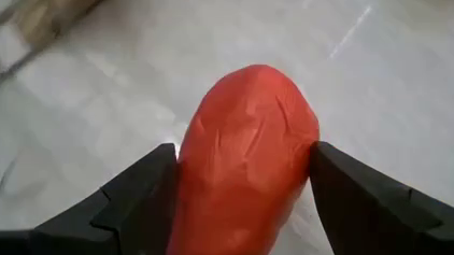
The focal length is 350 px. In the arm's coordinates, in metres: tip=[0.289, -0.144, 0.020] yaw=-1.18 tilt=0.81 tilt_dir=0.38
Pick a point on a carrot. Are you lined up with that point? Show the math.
Carrot: pixel (244, 164)
Where the gripper would land if lowered straight down: (245, 160)
Offset right in the image ~ -0.001 m
Offset up in the image ~ -0.004 m
Image right, in the arm's axes = (cos(yaw), sin(yaw)) = (cos(-1.18), sin(-1.18)) = (0.381, -0.925)
Image up, in the arm's axes = (-sin(yaw), cos(yaw)) = (0.925, 0.381)
Move = offset right * image right + offset up * image up = -0.001 * (0.381, -0.925) + (-0.004) * (0.925, 0.381) = (-0.004, -0.001) m
Target = tip + move = (0.289, -0.144) + (-0.004, -0.001) = (0.285, -0.145) m
Length of the move = sqrt((-0.004)**2 + (-0.001)**2) = 0.004 m
Lined up (within 0.02 m)? 0.004 < 0.02, so yes
